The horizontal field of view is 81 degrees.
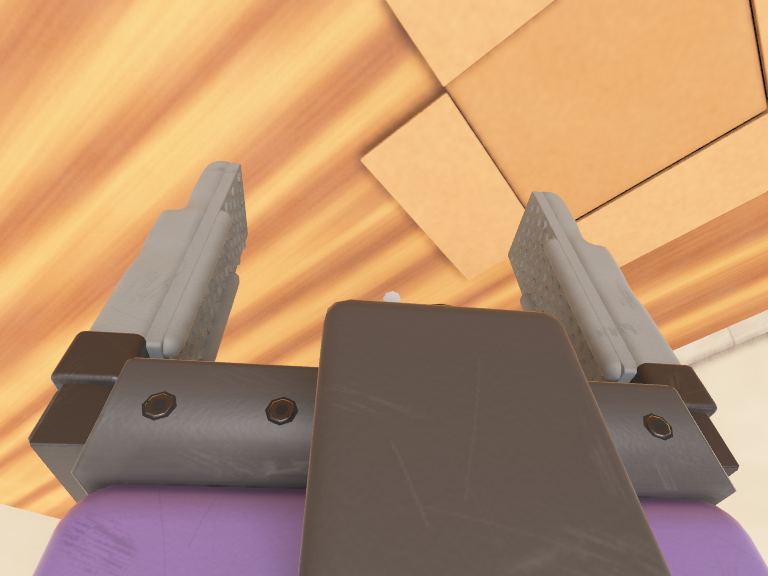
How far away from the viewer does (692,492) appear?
0.07 metres

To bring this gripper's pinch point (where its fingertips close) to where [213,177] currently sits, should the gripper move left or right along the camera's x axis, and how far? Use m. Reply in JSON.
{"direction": "left", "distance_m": 0.051}

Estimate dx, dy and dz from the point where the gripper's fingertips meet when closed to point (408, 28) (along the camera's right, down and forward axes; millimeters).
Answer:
(11, -98, 60)

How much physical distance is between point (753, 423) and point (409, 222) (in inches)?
69.95

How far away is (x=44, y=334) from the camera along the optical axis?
34.6cm

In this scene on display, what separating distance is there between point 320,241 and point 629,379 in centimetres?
23.3

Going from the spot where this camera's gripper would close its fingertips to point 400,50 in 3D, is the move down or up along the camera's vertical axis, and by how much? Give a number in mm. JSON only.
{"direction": "up", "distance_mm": 94}

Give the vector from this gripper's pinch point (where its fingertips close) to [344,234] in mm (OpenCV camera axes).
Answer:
(-27, -10, 146)

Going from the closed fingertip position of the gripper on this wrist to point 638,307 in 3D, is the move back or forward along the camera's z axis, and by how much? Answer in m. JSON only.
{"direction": "back", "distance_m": 0.045}

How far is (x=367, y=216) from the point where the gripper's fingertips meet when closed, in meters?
0.14

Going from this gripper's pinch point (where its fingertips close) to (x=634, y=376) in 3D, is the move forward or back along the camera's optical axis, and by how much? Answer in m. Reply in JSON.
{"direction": "back", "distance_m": 0.059}

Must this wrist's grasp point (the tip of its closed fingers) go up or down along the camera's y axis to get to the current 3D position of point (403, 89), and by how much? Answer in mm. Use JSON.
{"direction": "up", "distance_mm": 80}

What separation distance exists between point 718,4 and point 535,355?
10.47 inches

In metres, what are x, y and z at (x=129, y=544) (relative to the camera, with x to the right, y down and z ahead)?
(-0.030, 0.030, 0.052)

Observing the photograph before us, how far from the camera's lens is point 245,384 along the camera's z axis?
0.07 metres

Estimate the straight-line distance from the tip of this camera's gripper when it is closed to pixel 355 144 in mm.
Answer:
120

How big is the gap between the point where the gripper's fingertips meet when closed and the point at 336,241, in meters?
0.15

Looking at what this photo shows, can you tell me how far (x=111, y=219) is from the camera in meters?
0.28

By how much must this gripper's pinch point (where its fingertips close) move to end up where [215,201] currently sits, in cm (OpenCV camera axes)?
(-4.7, 0.2, -3.2)

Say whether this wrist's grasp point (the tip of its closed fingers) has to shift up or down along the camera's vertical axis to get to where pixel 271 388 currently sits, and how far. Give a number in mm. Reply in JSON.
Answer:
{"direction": "down", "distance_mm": 42}
